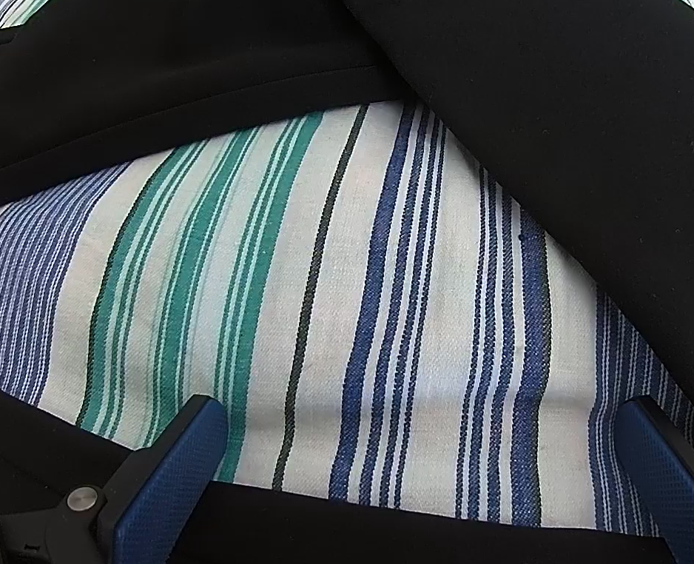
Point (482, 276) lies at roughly 0.104 m from the camera.
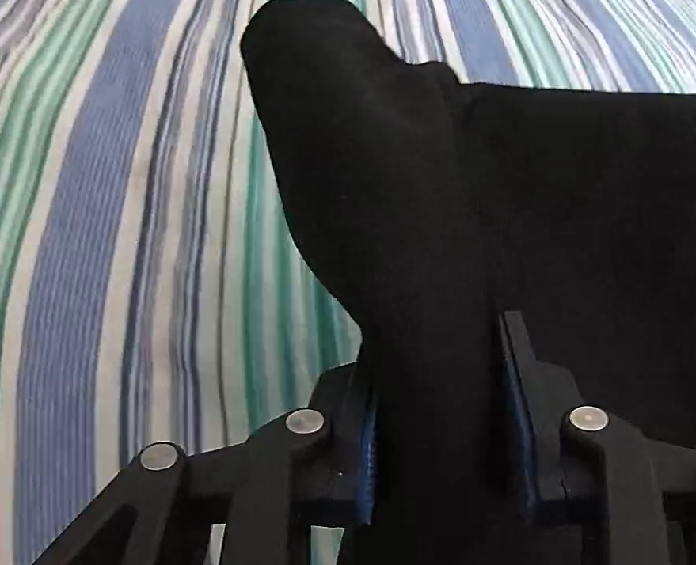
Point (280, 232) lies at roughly 0.298 m from the camera.
